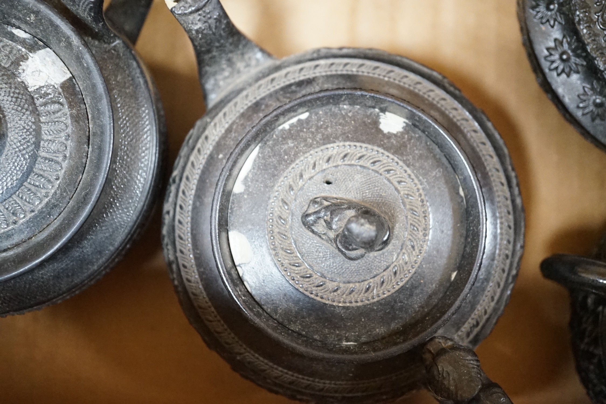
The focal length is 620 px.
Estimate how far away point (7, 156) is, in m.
0.22
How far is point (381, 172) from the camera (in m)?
0.22
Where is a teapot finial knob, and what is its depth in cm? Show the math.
Position in the image: (347, 226)
Edge pixels: (306, 210), (388, 241)
Size in the image = sqrt((388 - 306)^2 + (241 - 210)^2) = 88 px
Physical size ≈ 2.8 cm
Distance from the camera = focal length * physical size / size in the image = 620 * 2.8 / 88 = 19.7 cm
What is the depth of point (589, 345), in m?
0.27
